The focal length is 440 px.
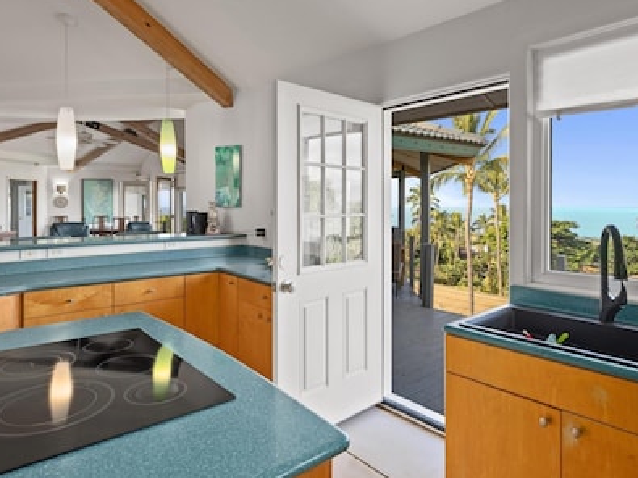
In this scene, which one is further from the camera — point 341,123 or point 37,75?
point 37,75

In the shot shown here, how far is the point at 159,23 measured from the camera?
3.37 m

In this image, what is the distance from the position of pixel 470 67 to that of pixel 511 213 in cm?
81

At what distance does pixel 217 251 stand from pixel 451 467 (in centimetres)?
260

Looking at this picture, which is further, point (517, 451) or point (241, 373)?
point (517, 451)

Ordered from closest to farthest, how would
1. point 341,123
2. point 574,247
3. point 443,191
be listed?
point 574,247
point 341,123
point 443,191

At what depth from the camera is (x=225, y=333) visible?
10.4ft

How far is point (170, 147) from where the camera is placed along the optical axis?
3.73 metres

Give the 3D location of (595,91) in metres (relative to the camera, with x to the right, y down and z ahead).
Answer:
(1.22, -0.66, 1.88)

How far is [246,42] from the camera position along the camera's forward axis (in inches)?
126

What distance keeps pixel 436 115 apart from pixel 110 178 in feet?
31.5

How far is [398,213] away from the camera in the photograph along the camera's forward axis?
6.80 meters

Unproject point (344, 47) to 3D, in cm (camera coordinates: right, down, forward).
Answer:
(17, -130, 285)

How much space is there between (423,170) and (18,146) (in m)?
8.17

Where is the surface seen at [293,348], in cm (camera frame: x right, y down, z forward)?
(-14, 59, 245)

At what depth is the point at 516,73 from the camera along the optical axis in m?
2.09

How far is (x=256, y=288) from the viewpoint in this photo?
9.08ft

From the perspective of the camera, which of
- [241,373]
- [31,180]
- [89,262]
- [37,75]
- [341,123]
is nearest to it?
[241,373]

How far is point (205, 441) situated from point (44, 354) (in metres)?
0.73

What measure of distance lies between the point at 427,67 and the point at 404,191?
170 inches

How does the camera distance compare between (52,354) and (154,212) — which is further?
(154,212)

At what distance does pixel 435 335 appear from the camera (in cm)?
433

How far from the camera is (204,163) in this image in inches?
175
